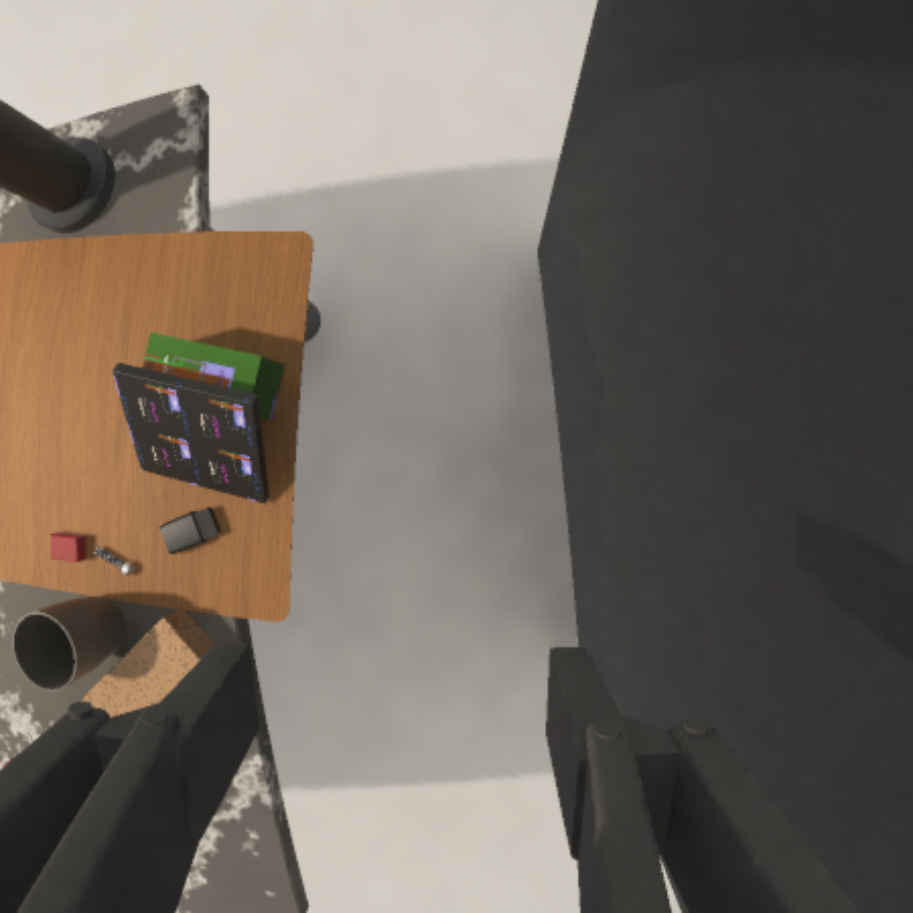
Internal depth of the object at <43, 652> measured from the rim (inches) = 3.7
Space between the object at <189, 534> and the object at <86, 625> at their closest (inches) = 3.1
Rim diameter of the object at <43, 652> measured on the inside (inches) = 2.4
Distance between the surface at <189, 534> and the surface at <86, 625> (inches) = 4.5
